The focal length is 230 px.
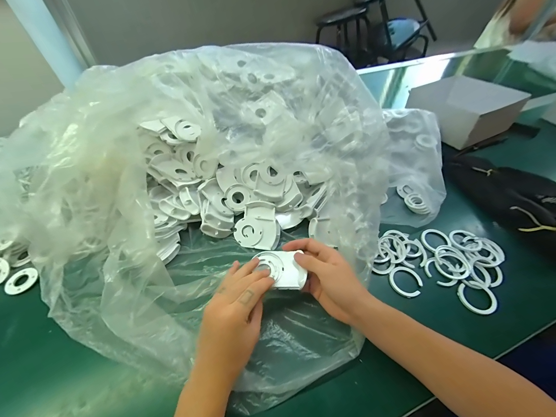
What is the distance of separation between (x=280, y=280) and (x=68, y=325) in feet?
1.04

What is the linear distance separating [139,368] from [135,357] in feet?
0.05

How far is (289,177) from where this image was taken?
1.512ft

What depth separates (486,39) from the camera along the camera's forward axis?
5.209 ft

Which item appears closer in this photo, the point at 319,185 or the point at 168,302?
the point at 168,302

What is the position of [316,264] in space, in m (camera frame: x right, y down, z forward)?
(0.054, 0.078, 0.323)

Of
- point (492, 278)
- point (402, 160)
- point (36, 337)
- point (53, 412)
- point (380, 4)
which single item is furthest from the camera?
point (380, 4)

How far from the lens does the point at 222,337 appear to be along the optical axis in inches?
9.91

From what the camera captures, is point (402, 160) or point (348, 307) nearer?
point (348, 307)

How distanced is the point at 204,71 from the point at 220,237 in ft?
1.15

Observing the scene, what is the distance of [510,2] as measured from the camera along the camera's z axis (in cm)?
130.6

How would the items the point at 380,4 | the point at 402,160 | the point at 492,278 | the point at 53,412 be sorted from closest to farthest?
the point at 53,412 < the point at 492,278 < the point at 402,160 < the point at 380,4

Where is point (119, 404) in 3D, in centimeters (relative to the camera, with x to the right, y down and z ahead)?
(-19.9, 24.6, 29.4)

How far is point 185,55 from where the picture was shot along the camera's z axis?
489 mm

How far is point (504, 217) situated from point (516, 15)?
1.54 meters

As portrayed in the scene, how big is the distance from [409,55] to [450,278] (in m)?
1.95

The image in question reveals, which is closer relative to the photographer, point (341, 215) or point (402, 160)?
point (341, 215)

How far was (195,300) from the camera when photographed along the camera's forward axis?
1.216 ft

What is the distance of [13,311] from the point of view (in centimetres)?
36.5

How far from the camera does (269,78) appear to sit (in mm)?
502

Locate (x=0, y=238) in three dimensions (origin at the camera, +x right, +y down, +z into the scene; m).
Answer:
(-0.466, 0.051, 0.393)

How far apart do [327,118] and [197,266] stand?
386mm

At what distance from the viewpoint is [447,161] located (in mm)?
539
